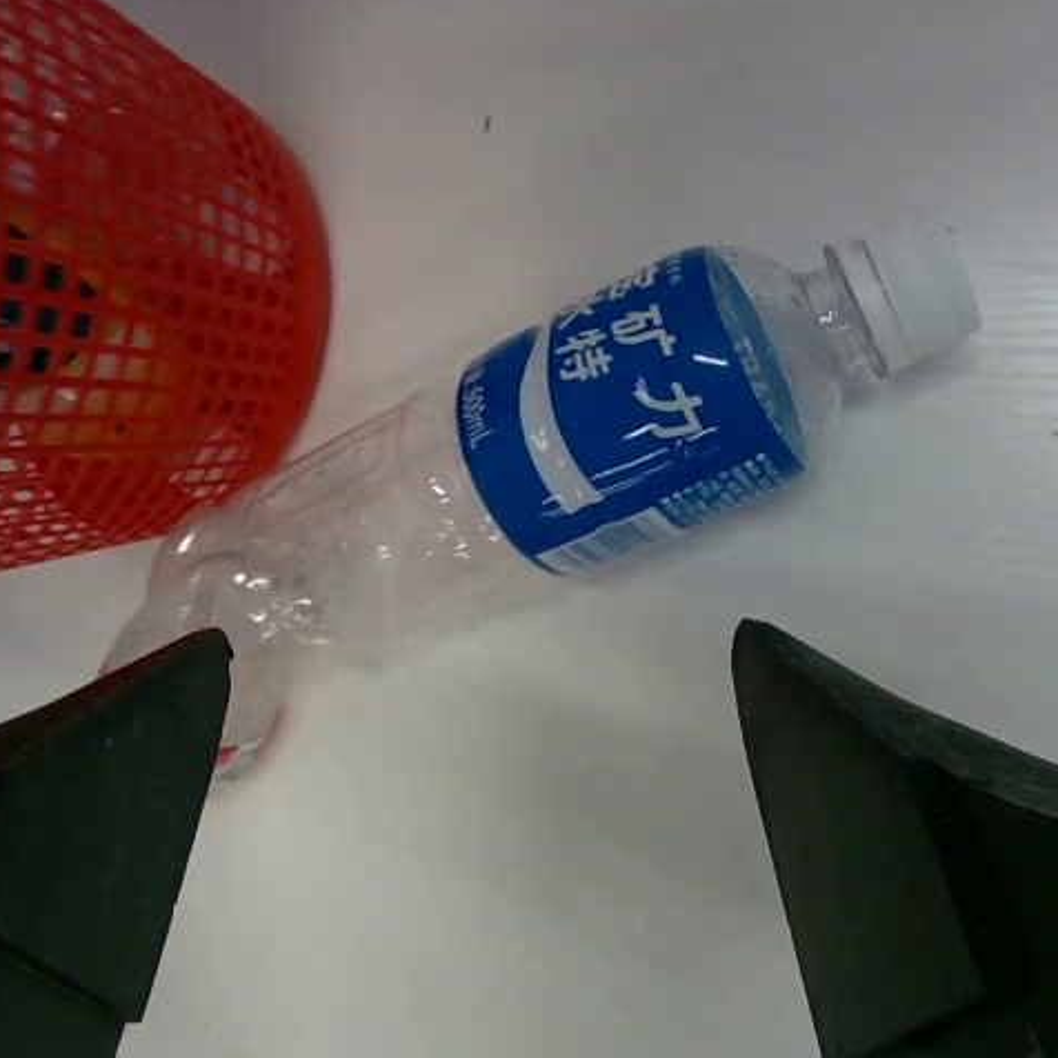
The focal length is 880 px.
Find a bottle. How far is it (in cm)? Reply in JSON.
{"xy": [672, 396], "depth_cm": 18.8}
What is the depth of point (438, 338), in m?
0.291
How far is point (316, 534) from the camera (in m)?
0.254
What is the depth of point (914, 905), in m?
0.084
